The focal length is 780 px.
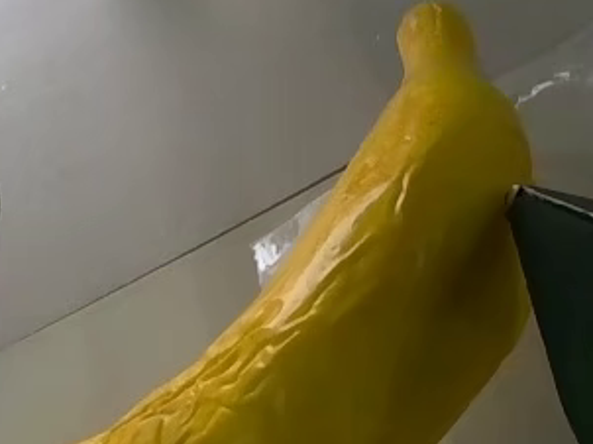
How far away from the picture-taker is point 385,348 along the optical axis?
9.9 centimetres

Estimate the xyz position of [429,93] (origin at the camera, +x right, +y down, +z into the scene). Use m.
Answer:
(0.018, -0.017, 0.107)

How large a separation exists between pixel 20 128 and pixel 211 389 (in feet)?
0.45

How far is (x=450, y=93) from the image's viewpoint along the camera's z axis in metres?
0.11

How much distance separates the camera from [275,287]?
10.4 centimetres

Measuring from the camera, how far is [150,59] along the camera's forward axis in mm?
201

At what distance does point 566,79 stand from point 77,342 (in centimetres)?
10.9

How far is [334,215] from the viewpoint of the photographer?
10.4 centimetres

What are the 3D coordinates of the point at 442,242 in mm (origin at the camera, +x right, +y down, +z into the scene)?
(18, 2, 101)

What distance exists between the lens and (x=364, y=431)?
0.10m

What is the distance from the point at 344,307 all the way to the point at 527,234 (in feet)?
0.09

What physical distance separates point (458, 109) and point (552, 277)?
0.96 inches

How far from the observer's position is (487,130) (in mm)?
105

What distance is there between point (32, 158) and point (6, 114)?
0.02 meters

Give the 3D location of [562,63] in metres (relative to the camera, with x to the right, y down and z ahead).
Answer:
(0.047, -0.028, 0.143)

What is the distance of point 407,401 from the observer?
0.330ft

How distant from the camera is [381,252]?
0.10 m

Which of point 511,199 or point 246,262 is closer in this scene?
point 511,199
